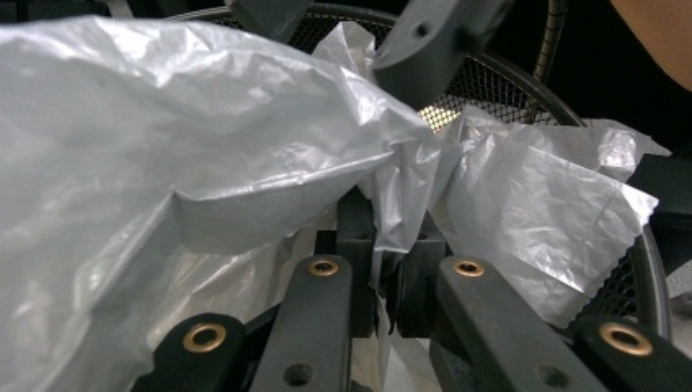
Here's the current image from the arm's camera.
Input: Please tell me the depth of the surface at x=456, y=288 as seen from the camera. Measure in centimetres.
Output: 6.6 centimetres
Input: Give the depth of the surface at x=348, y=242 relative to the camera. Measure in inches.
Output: 3.0 inches
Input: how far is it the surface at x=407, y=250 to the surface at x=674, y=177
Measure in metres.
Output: 0.471 metres
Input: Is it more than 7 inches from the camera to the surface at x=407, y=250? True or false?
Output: false
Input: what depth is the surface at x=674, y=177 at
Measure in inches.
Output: 15.3 inches
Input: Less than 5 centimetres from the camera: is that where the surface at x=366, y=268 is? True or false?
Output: false
